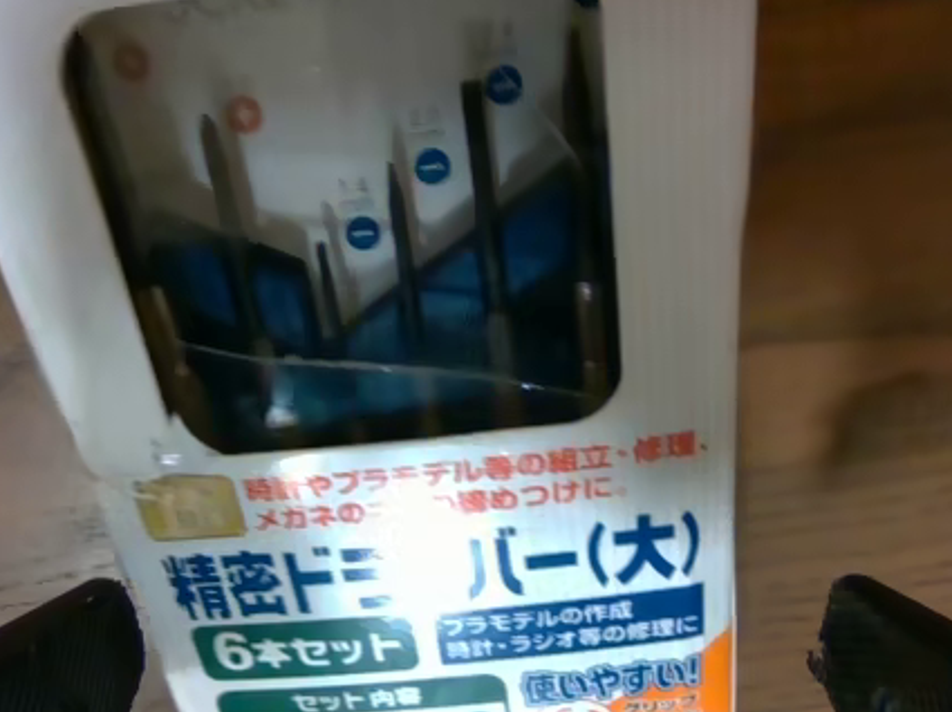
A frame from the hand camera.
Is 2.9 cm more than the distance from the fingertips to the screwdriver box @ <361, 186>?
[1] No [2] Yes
1
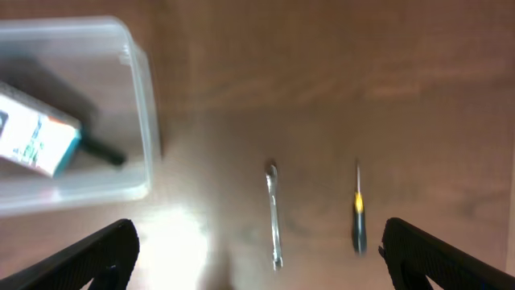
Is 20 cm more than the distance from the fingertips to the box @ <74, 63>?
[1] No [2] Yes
1
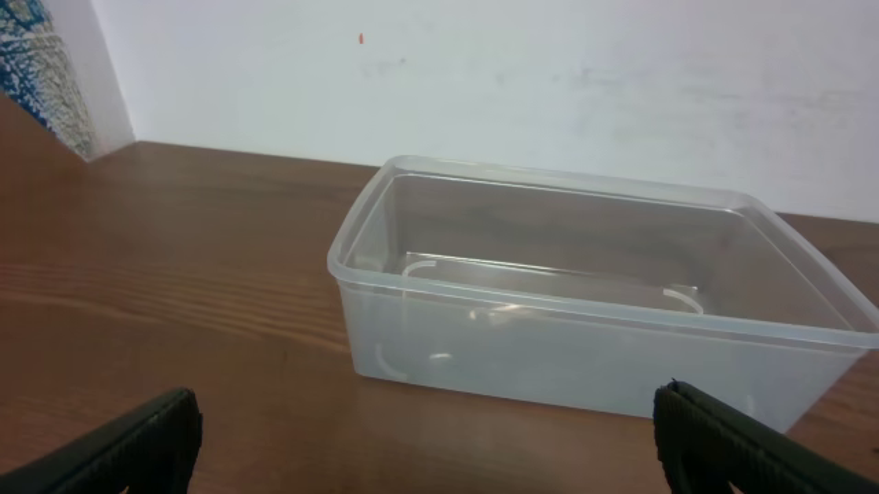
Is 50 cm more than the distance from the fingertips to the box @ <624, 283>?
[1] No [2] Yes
2
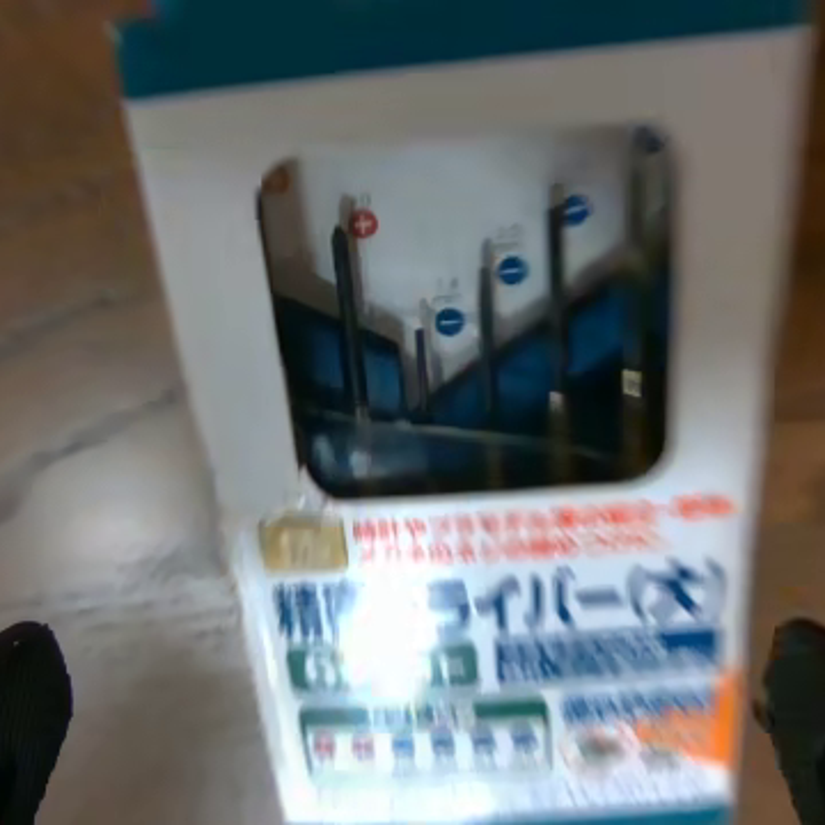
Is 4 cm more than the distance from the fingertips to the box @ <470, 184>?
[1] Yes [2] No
2
